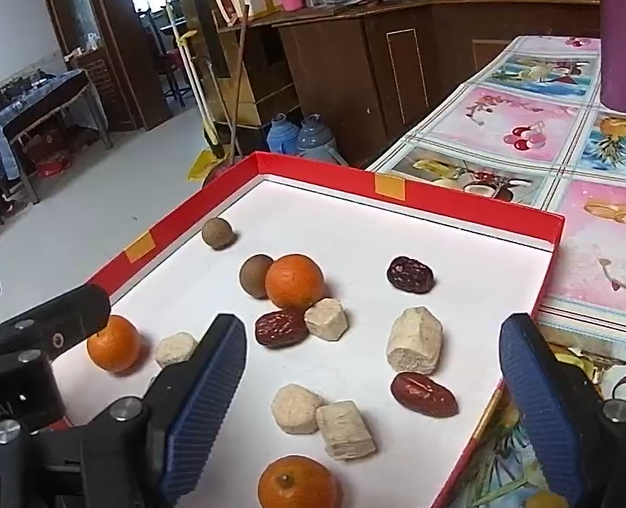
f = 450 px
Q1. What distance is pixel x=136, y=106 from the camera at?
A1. 3448mm.

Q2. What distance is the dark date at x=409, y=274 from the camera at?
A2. 249mm.

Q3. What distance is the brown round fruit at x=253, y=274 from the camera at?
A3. 268mm.

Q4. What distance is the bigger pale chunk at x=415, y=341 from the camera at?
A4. 203mm.

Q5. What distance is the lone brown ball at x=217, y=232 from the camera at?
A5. 323mm.

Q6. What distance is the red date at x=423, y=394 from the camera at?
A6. 191mm.

